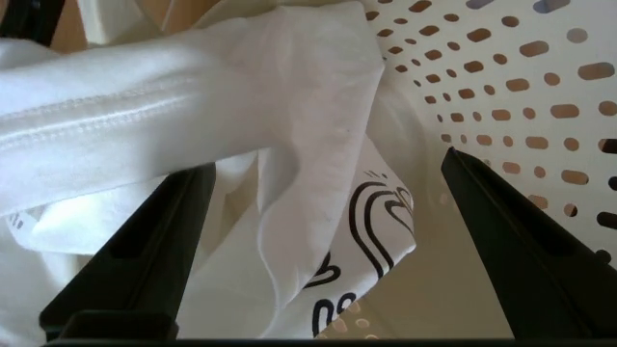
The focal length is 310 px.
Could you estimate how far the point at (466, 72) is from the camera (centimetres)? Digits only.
34.7

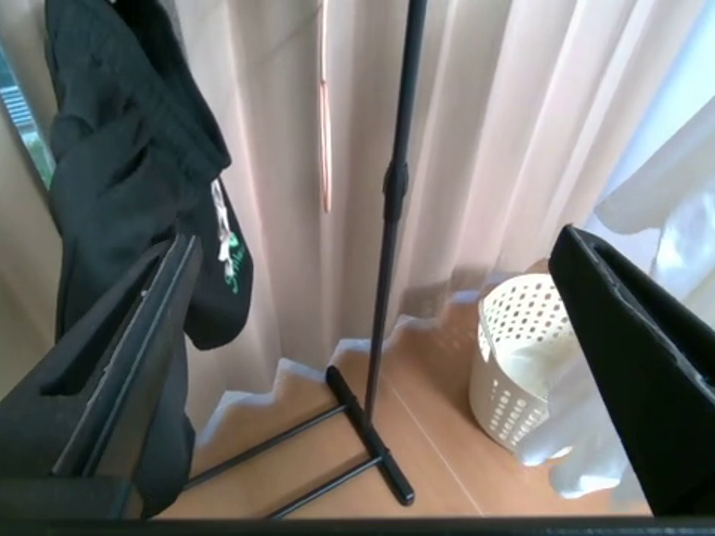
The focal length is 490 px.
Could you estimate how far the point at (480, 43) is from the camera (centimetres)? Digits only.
87.6

